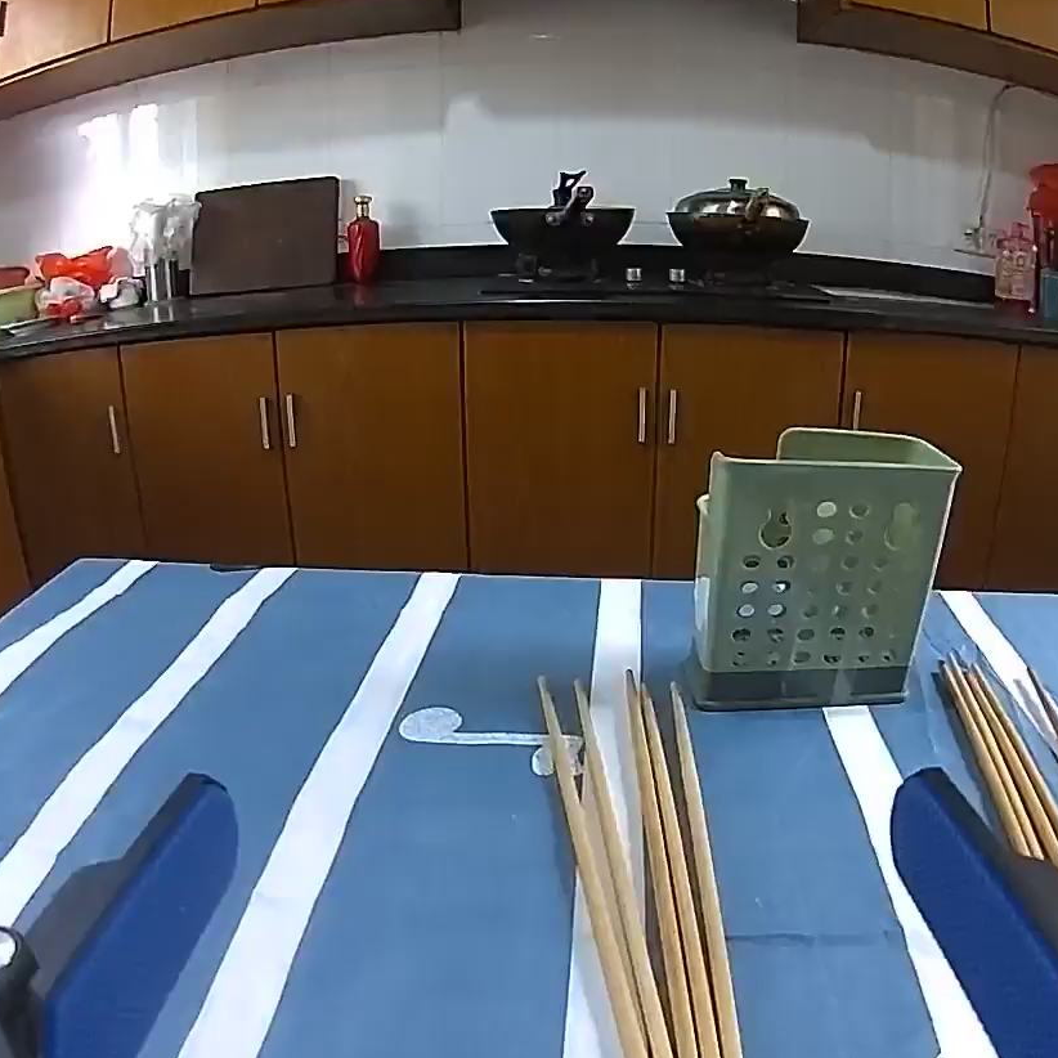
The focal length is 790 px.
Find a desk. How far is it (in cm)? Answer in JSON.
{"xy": [340, 1012], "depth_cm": 23.9}
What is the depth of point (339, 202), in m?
1.875
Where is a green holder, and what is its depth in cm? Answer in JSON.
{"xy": [816, 574], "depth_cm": 39.7}
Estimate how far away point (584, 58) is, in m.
1.738
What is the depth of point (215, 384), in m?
1.491
